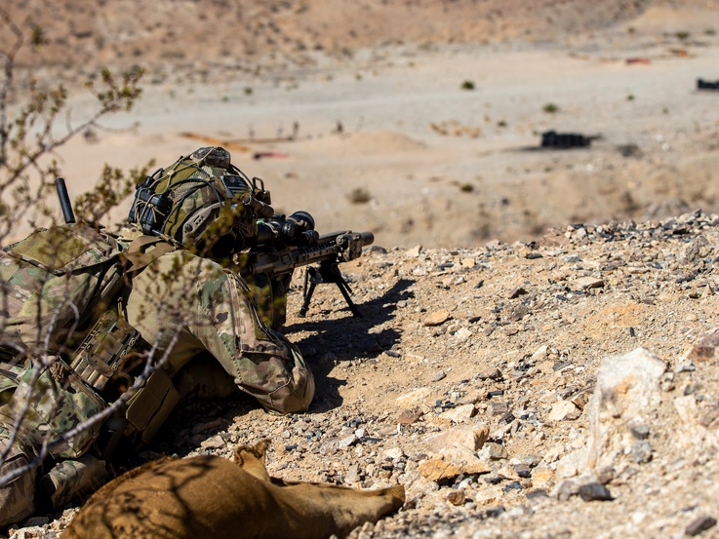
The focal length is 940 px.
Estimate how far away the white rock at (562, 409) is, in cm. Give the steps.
Edges: (548, 415), (581, 411)
True span ≈ 17.1 cm
Span in pixels = √((581 - 548)² + (415 - 411)²) = 33 px
Distance = focal length · true span / span in pixels = 940 · 17.1 / 33 = 487.1 cm
